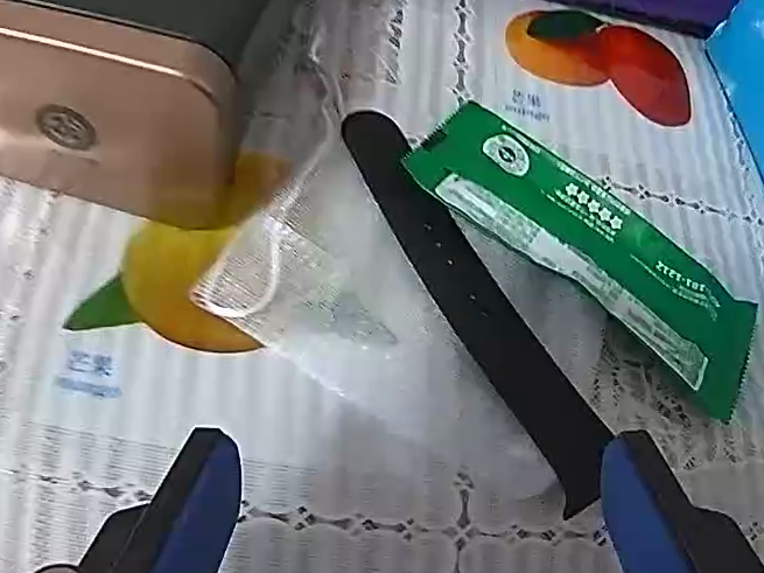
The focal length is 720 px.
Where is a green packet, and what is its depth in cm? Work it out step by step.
Location: (475, 162)
Opposite edges: (438, 127), (744, 369)
Size in pixels = √((744 − 438)² + (369 − 127)²) = 390 px
True size ≈ 12.6 cm
Depth = focal length × true size ÷ size in pixels = 720 × 12.6 ÷ 390 = 23.3 cm
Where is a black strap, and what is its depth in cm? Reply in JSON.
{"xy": [565, 431], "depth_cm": 18.5}
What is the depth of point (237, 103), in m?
0.160
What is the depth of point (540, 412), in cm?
18.7
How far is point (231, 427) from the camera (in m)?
0.169
